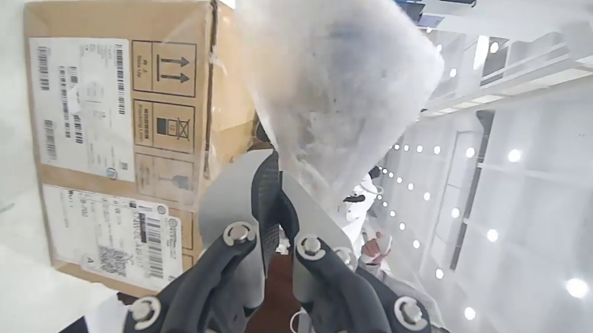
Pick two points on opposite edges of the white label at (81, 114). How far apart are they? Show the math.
Real size ≈ 10.0 cm
Endpoints: (79, 38), (84, 171)
Size in the image = √((84 − 79)² + (171 − 38)²) = 133 px
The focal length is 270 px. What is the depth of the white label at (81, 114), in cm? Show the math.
Distance from the camera = focal length × real size ÷ size in the image = 270 × 10.0 ÷ 133 = 20.3 cm
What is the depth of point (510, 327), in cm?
483.0
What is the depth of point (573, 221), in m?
4.25
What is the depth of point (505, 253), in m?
5.22
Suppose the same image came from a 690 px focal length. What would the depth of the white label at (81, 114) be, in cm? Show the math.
Distance from the camera = focal length × real size ÷ size in the image = 690 × 10.0 ÷ 133 = 51.9 cm
